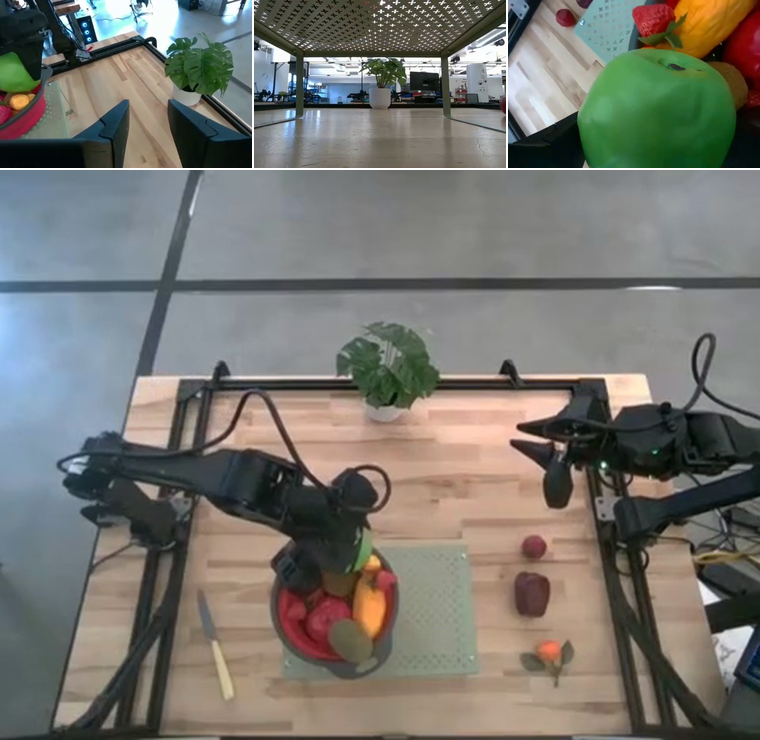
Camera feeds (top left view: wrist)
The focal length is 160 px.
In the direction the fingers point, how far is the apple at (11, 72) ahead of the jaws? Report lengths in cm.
16.1
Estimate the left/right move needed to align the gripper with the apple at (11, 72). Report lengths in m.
left 0.230
